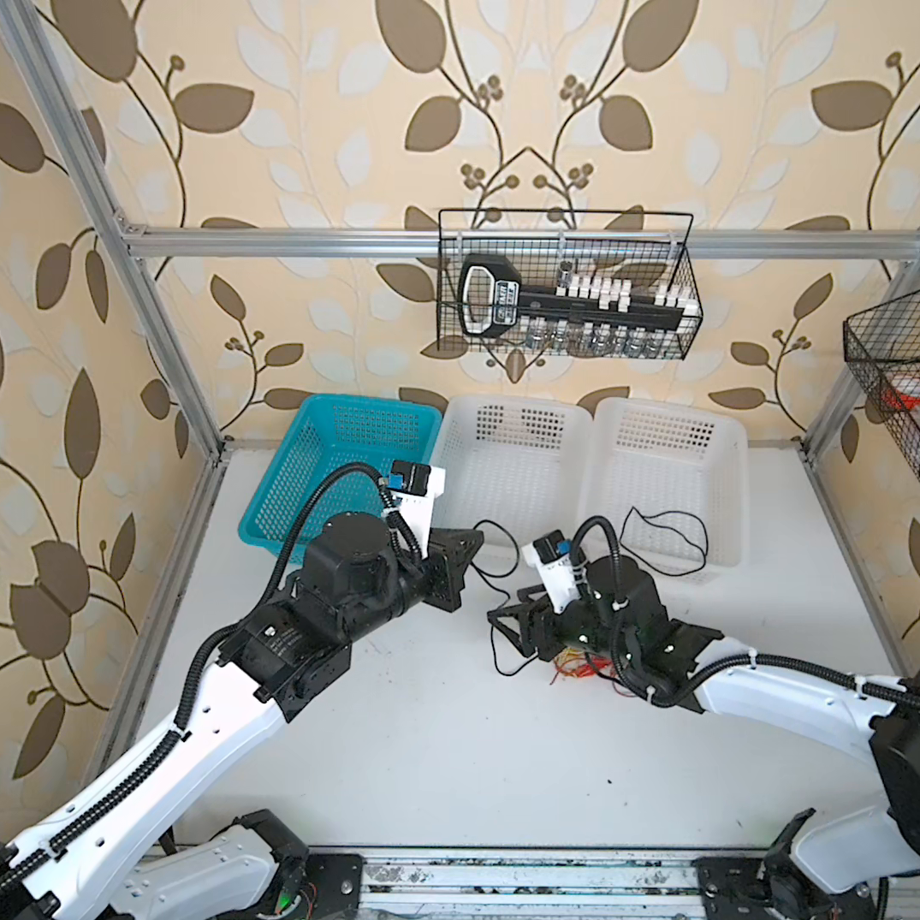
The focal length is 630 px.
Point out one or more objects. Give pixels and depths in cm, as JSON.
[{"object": "aluminium frame", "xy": [160, 314], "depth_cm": 102.8}, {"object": "black tool with vials", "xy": [590, 312], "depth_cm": 83.8}, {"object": "back black wire basket", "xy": [512, 281], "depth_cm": 83.4}]
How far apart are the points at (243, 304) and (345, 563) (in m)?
0.713
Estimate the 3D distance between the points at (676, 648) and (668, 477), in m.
0.588
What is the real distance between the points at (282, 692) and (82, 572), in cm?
56.9
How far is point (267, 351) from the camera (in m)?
1.100
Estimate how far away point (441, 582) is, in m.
0.604
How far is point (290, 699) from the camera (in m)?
0.490
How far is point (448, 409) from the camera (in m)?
1.143
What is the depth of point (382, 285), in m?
0.999
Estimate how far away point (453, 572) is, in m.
0.595
